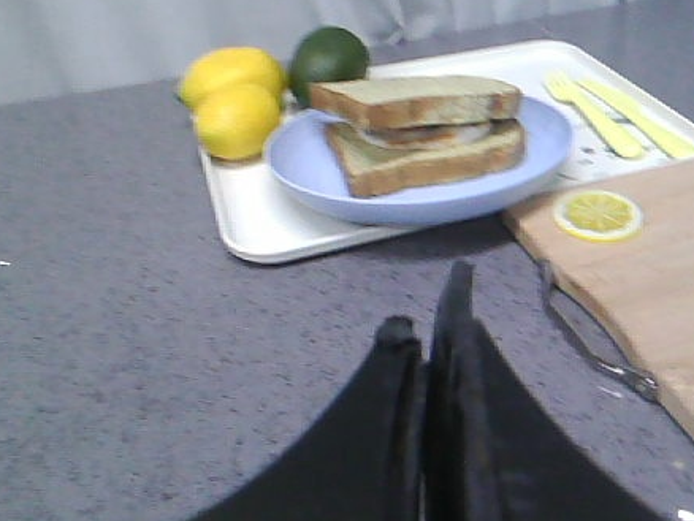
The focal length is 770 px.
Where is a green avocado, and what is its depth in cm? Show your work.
Position in the image: (331, 54)
Endpoints: (289, 79), (362, 42)
Span in the image = sqrt((362 - 289)**2 + (79 - 42)**2) = 82 px
Physical span ~ 7.2 cm
Depth = focal length * physical span / span in the image = 770 * 7.2 / 82 = 67.6 cm
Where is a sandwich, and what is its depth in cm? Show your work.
Position in the image: (447, 129)
Endpoints: (329, 141), (521, 125)
Span in the image = sqrt((521 - 329)**2 + (141 - 125)**2) = 193 px
Physical span ~ 14.6 cm
Depth = focal length * physical span / span in the image = 770 * 14.6 / 193 = 58.2 cm
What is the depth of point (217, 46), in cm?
78.3
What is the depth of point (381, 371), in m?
0.102
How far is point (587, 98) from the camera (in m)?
0.688
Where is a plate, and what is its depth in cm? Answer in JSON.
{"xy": [303, 162], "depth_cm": 58.2}
